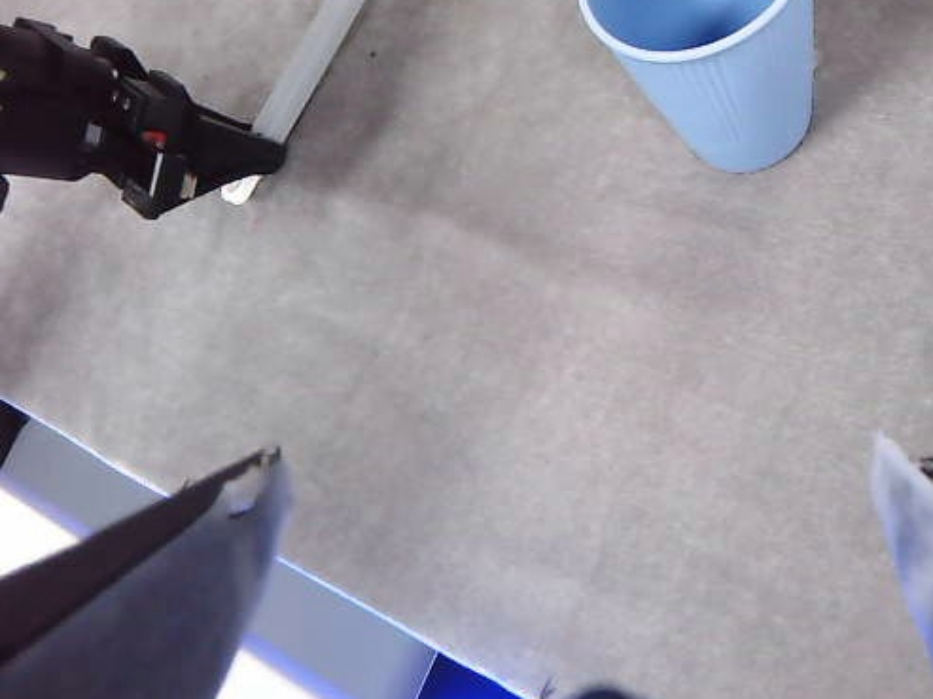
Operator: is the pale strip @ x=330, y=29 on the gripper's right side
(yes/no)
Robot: No.
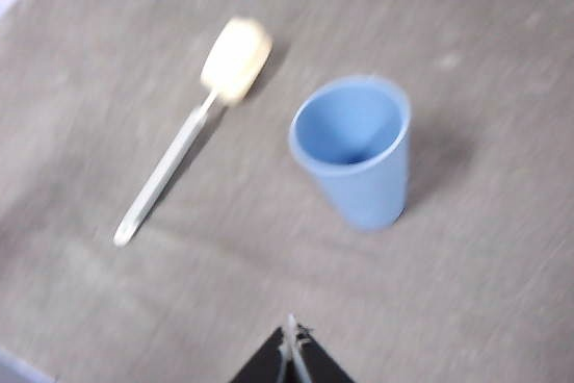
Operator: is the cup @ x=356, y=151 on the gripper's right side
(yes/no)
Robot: Yes.
